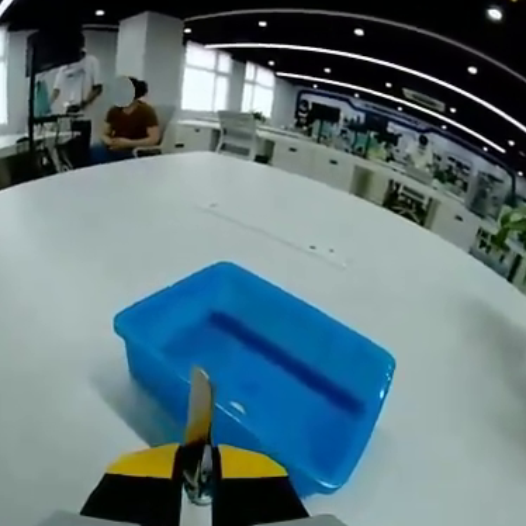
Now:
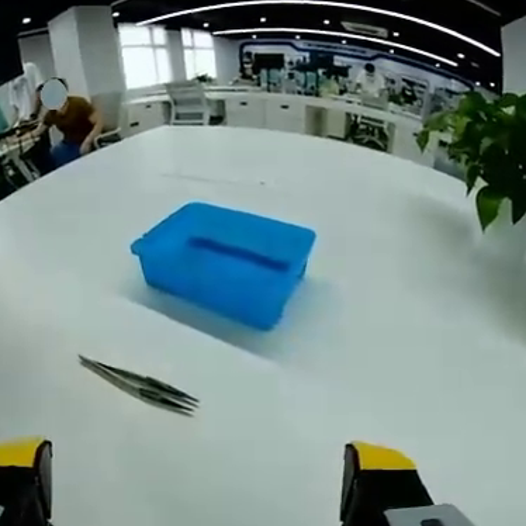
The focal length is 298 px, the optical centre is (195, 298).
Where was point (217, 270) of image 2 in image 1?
[240, 377]
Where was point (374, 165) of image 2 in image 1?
[431, 251]
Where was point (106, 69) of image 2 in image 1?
[165, 83]
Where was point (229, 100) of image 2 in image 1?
[279, 143]
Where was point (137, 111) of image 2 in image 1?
[185, 133]
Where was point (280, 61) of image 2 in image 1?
[335, 115]
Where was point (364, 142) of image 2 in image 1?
[401, 215]
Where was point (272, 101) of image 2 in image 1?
[321, 154]
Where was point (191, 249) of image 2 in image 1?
[210, 331]
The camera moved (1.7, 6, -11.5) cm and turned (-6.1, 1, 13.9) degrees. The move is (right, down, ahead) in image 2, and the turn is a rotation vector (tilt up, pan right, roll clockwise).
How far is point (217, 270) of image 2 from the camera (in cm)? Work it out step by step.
Same point in image 1: (240, 377)
Lens distortion: small
With the camera's turn undone = (240, 377) rotated by (6.1, -1, -13.9) degrees = (247, 332)
Disparity in y = 332 − 270 = 62 px
Pixels from centre = 332 − 298 = 34 px
Depth = (focal length × move down − pixels from centre × move ahead) ÷ disparity = (298 × 6 − 34 × (-11.5)) ÷ 62 = (1788 − (-391)) ÷ 62 = 2179 ÷ 62 = 35.1 cm
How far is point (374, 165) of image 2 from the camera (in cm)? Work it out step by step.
Same point in image 1: (431, 251)
Lens distortion: too large to triangulate
Estimated depth ≈ 63.6 cm
